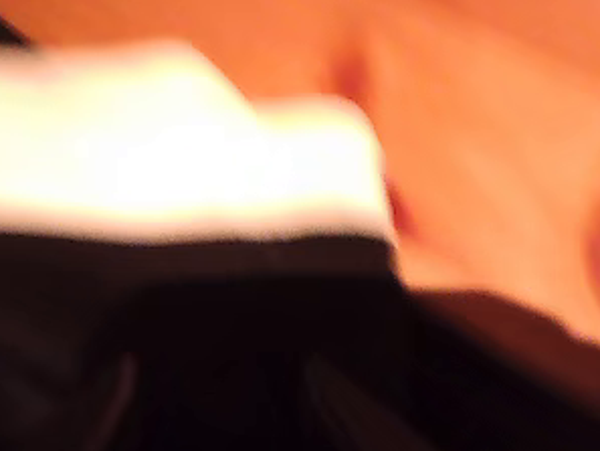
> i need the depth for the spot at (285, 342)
Roughly 0.189 m.
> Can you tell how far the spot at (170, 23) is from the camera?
Depth: 0.232 m.
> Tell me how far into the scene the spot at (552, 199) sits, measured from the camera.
The camera is 0.192 m from the spot at (552, 199).
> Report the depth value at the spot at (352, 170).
Looks like 0.199 m.
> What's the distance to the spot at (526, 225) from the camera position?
Approximately 0.191 m.
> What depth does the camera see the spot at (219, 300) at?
Somewhere near 0.194 m.
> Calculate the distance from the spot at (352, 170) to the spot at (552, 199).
0.040 m
